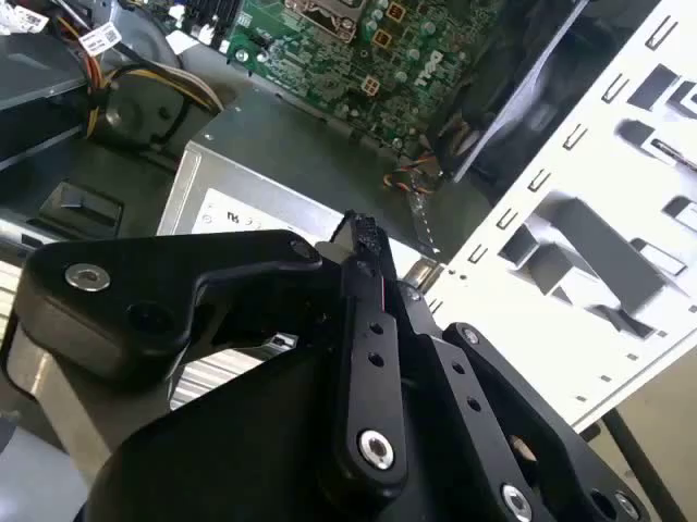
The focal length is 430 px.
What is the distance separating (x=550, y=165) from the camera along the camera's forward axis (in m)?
0.19

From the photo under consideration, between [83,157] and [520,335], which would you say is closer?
[83,157]

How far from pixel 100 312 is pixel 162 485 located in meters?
0.03

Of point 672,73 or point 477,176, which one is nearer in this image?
point 477,176

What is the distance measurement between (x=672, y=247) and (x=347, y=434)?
17.71 inches

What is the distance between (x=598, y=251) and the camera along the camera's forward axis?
0.33m

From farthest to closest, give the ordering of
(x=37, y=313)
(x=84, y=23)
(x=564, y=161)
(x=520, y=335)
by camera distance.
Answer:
(x=520, y=335) > (x=84, y=23) > (x=564, y=161) > (x=37, y=313)

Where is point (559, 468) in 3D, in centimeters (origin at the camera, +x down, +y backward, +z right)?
(4.1, -8.3, 4.1)

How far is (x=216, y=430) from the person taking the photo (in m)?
0.06

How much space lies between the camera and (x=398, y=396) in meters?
0.08

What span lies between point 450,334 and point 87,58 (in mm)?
306

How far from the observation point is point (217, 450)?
0.06 metres

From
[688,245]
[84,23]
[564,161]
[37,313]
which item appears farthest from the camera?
[688,245]

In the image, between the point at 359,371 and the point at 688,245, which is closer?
the point at 359,371

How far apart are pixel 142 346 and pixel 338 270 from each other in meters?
0.06

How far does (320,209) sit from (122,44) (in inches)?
8.35

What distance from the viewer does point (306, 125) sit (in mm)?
314

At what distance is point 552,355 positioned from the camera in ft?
1.57

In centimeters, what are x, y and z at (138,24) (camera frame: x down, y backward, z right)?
(-17.1, -30.9, -15.1)

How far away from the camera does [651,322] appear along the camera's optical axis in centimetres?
26.9

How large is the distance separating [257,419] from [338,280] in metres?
0.05

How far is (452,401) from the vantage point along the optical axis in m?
0.08

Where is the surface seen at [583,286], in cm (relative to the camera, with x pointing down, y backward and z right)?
(2.6, -42.3, 23.3)
